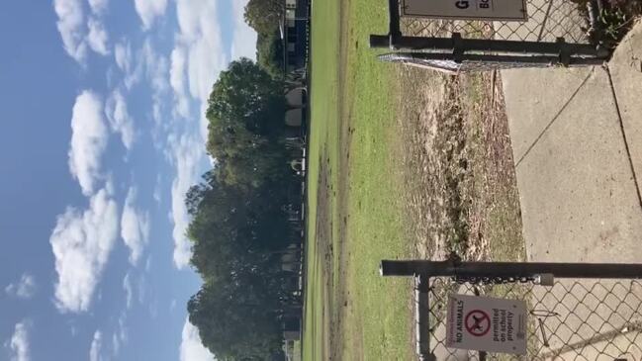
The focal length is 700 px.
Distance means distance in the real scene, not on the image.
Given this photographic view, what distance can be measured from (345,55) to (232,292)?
43.1 metres

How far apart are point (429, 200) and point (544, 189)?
3.55 meters

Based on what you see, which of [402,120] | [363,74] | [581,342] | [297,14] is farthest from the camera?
[297,14]

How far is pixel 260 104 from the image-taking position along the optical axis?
48.5 m

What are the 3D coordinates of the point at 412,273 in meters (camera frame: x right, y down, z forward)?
(0.50, 0.50, 3.79)

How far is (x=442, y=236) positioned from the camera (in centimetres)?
930

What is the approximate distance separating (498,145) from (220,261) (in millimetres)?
52330

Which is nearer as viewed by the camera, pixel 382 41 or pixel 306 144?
pixel 382 41

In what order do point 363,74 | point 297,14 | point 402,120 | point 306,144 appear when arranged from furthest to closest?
point 297,14 → point 306,144 → point 363,74 → point 402,120

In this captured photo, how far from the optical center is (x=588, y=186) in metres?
5.75

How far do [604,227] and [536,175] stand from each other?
132 cm

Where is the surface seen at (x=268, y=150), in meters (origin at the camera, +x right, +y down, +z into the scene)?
(-3.63, -2.06, 48.31)

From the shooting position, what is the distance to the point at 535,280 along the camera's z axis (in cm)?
387

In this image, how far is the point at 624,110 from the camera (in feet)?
17.2

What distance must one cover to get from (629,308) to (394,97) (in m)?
8.18

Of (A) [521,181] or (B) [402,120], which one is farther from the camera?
(B) [402,120]

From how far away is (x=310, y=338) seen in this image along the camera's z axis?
29203 mm

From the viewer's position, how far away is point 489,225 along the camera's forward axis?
25.6 ft

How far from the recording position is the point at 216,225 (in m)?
57.6

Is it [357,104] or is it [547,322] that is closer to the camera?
[547,322]

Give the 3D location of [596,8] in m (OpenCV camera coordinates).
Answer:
(2.09, -1.30, 5.29)

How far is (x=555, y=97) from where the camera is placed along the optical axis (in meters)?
6.36

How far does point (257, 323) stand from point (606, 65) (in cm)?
5385
